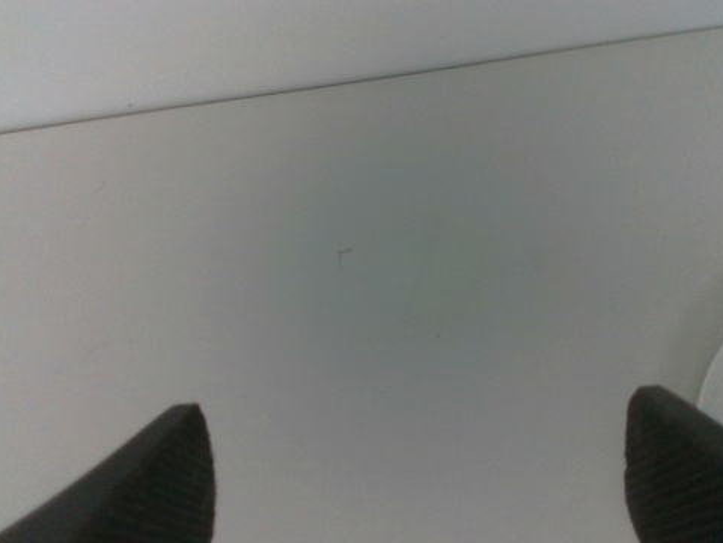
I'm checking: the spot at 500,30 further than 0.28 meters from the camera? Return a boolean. True
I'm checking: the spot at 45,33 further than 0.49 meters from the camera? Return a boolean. False
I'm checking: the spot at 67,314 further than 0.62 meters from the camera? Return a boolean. False
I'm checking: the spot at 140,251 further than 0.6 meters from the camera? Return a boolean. False
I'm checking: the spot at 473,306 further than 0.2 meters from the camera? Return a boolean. True
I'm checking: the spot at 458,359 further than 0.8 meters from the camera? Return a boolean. False
